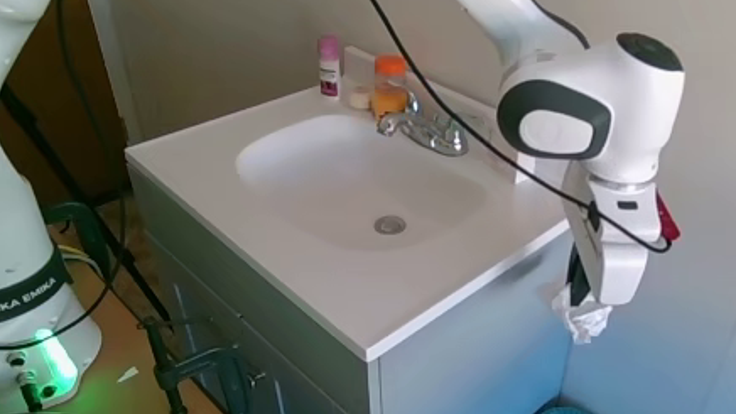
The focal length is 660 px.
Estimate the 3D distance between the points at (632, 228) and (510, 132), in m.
0.153
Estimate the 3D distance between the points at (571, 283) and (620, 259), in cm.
15.4
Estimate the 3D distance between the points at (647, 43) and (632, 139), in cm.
8.9
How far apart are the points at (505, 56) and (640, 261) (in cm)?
25.3
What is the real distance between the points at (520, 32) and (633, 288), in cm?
29.1
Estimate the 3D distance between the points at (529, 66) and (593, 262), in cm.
22.1
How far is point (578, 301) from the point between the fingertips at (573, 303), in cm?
1.5
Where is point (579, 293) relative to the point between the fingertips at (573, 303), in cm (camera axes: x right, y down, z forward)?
0.3, -1.5, -2.8
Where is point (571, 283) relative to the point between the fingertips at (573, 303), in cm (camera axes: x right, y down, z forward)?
-0.6, -2.8, -2.4
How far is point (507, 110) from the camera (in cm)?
63.1
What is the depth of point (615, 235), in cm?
65.6
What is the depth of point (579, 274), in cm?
78.2
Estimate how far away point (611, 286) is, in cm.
68.3
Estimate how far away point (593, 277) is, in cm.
71.1
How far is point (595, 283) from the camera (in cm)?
70.5
